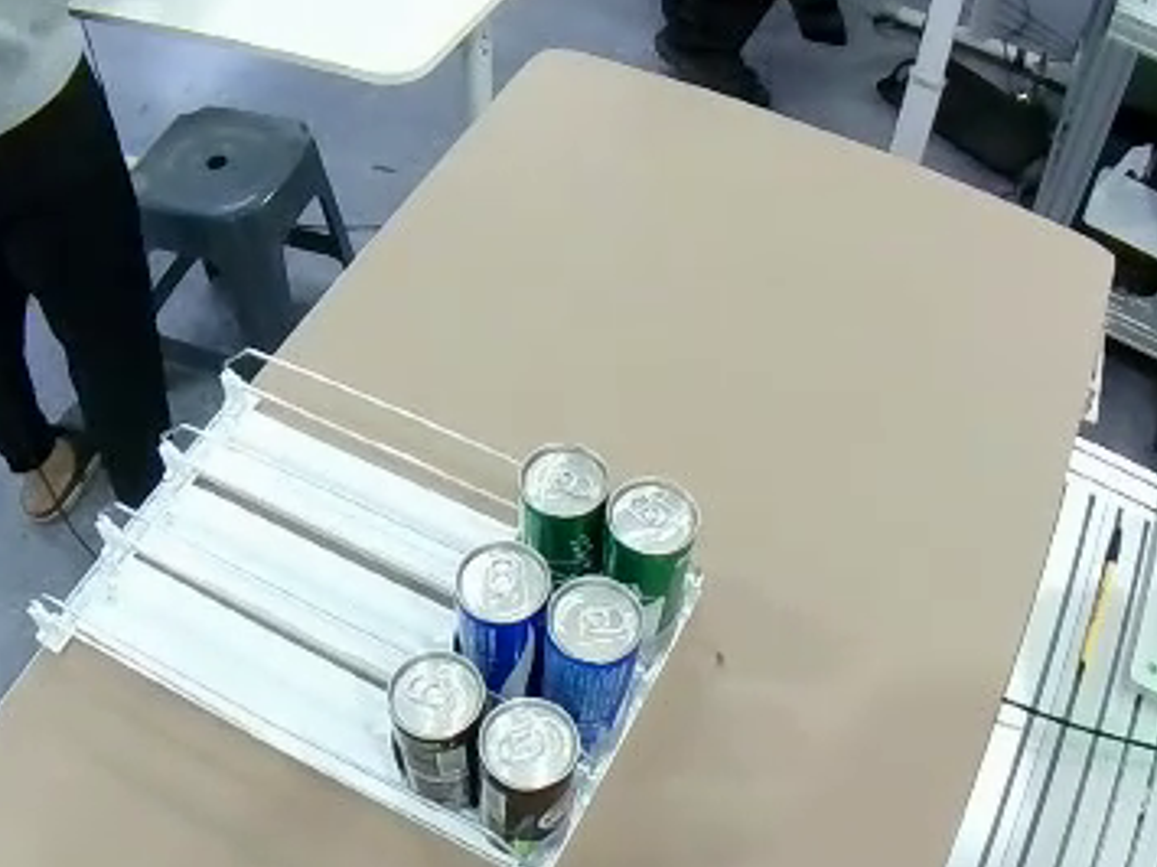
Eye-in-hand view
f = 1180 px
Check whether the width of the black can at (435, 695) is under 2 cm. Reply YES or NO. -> NO
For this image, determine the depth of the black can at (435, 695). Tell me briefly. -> Estimated at 61.0 cm.
